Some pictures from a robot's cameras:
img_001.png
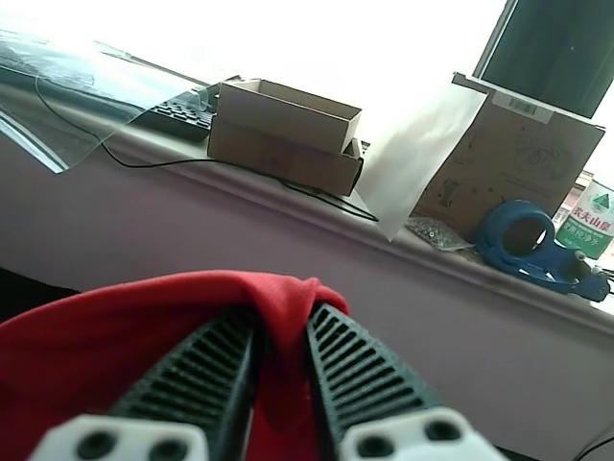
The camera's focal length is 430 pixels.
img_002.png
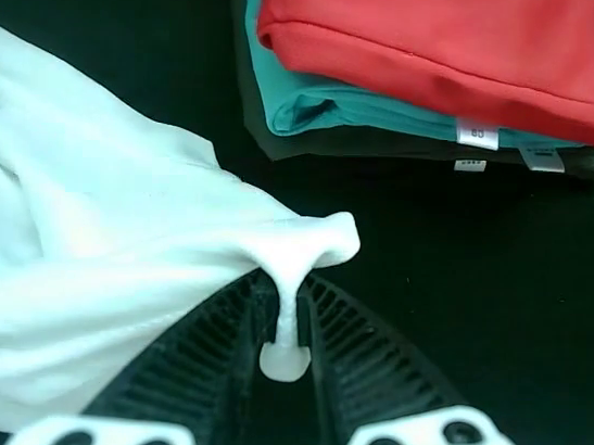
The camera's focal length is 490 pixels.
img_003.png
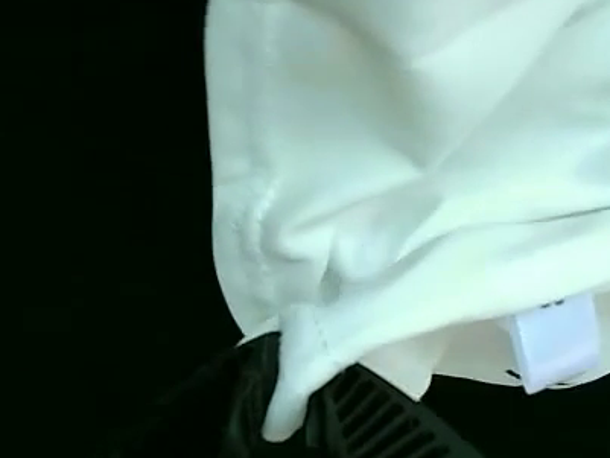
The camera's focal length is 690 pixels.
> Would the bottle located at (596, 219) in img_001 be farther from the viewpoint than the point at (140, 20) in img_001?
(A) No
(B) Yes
A
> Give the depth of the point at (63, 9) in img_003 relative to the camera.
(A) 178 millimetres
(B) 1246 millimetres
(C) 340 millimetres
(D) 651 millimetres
A
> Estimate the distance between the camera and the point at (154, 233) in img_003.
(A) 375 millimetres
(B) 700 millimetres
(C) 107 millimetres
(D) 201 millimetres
D
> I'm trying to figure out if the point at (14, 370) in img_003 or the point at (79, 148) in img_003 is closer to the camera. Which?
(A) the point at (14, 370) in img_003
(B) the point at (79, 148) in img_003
B
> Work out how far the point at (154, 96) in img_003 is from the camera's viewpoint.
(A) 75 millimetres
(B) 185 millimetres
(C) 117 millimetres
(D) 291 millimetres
B
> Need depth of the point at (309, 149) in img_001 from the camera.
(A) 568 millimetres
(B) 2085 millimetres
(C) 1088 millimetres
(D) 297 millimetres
A
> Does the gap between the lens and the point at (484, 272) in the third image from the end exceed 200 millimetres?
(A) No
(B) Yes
B
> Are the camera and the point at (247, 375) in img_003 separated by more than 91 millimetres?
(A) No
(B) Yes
B
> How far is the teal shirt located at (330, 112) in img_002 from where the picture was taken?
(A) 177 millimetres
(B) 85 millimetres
A
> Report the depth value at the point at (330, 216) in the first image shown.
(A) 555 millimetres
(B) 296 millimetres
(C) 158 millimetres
A
